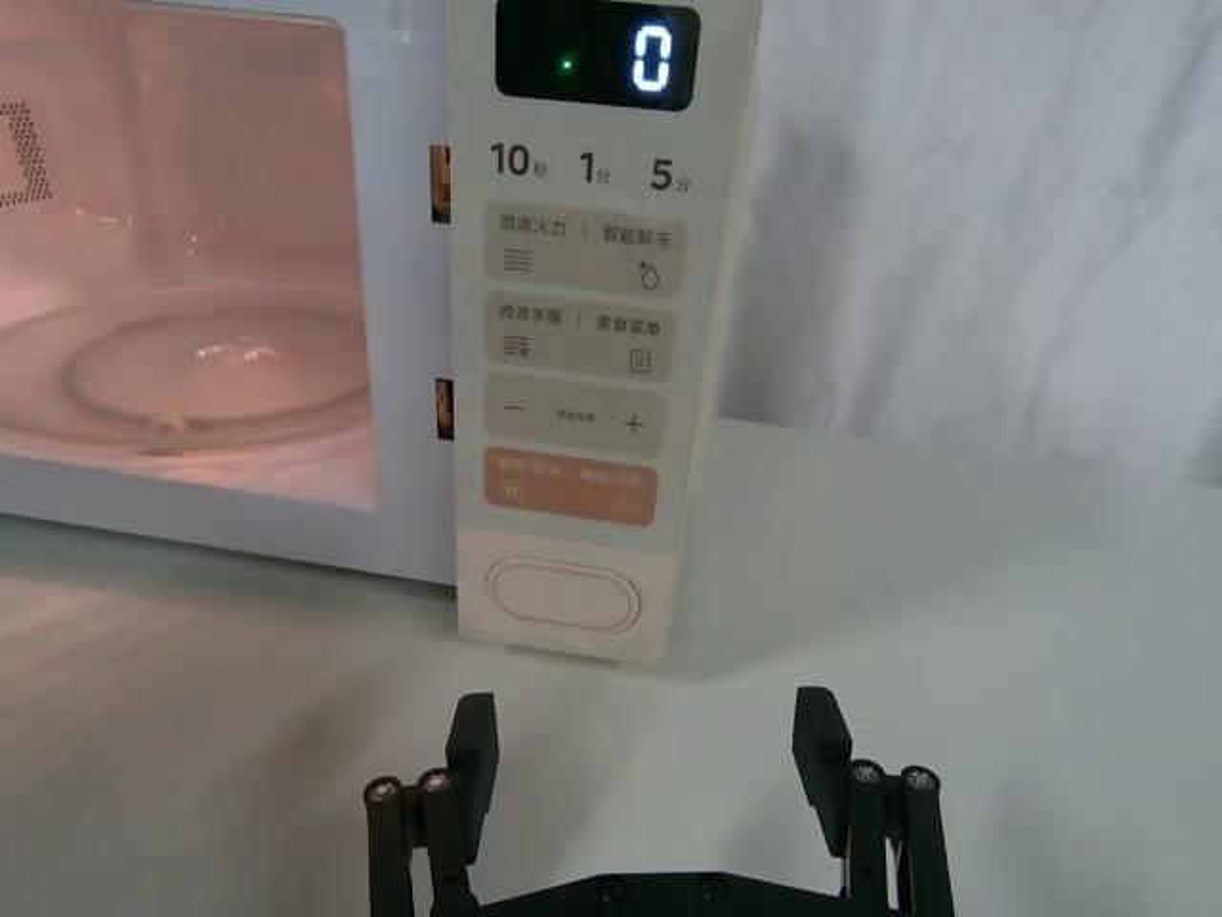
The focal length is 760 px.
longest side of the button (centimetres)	6
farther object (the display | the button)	button
